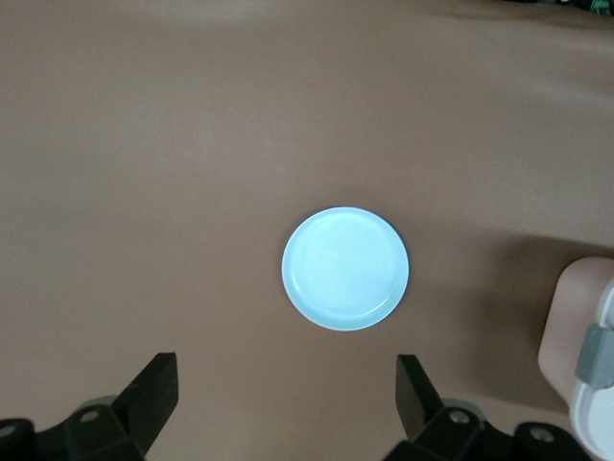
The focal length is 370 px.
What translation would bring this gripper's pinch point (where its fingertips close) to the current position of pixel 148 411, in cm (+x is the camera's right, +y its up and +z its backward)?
(-4.4, 0.3, 4.1)

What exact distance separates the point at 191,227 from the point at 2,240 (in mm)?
330

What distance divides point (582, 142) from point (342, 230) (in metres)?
0.354

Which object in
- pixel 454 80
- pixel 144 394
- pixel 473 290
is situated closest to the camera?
pixel 144 394

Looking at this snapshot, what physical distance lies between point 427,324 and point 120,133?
0.557 meters

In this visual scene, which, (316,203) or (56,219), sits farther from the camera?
(56,219)

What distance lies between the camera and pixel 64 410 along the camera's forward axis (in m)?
0.644

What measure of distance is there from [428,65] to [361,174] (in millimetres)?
176

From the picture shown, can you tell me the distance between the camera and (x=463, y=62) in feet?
1.686

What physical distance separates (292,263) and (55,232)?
0.396 meters

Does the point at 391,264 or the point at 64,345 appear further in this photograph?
the point at 64,345

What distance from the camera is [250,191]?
56.5 cm

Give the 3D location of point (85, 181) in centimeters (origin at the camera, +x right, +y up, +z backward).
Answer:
(-35.8, 8.4, -58.9)

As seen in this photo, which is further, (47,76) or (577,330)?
(47,76)

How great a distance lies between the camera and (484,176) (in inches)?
20.86

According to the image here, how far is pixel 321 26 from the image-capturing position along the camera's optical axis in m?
0.526

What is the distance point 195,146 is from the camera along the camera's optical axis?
1.853ft

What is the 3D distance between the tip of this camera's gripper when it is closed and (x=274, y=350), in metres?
0.448

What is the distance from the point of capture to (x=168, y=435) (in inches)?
24.80

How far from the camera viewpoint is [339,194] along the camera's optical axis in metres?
0.553

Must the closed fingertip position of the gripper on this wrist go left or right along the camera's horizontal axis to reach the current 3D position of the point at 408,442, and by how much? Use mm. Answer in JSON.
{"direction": "right", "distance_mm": 34}

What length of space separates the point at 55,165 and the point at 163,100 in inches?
8.28

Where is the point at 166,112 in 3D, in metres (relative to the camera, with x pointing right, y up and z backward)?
(-0.218, 0.185, -0.563)

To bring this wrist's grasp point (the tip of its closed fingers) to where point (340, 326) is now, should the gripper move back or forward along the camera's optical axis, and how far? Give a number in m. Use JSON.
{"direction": "forward", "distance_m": 0.401}

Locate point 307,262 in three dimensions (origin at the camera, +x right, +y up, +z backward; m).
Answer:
(-0.004, -0.042, -0.563)

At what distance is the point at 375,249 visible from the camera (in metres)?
0.552

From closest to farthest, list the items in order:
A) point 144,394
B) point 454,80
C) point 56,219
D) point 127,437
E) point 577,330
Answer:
point 127,437 < point 144,394 < point 577,330 < point 454,80 < point 56,219
